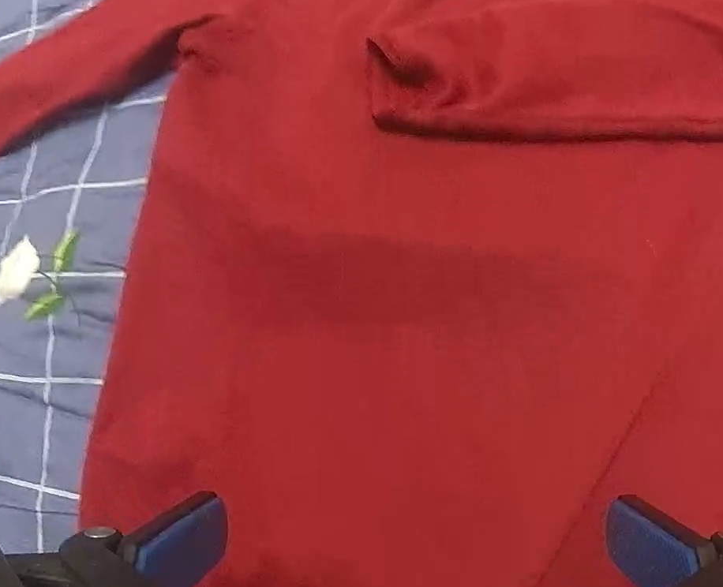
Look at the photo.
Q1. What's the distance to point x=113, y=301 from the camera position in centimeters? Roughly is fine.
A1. 32

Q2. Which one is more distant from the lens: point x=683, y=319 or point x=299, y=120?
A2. point x=299, y=120

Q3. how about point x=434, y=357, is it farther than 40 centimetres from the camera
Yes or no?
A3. No.

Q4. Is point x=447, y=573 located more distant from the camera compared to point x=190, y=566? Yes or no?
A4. Yes.

